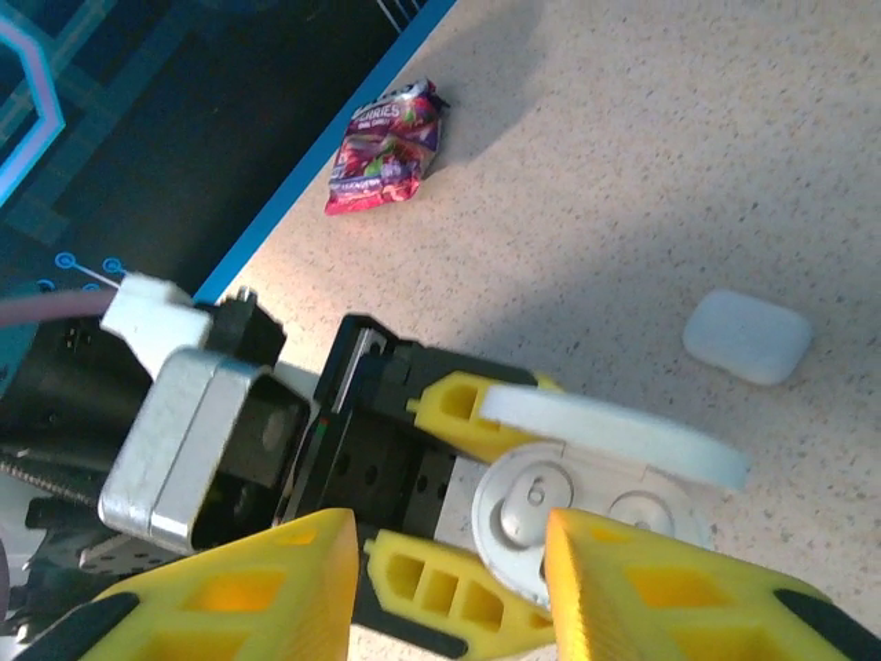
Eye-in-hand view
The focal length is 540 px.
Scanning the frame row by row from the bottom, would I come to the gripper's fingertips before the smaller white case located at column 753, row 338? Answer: yes
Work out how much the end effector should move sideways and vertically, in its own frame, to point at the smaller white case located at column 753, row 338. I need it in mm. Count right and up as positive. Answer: 166, -57
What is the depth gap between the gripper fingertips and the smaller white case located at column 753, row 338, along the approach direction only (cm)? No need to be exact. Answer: 19
